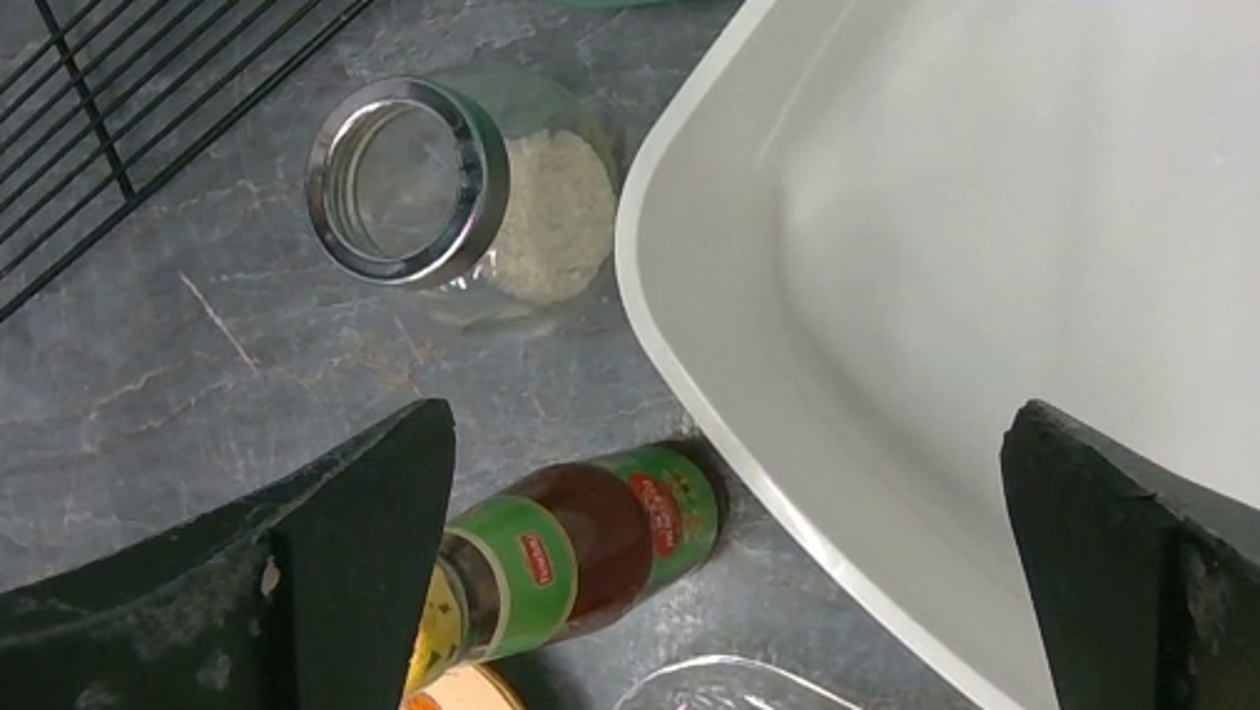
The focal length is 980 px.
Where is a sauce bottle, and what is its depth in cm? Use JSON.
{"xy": [546, 561], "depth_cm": 25.4}
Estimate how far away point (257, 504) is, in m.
0.10
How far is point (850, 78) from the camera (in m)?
0.36
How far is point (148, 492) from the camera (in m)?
0.47
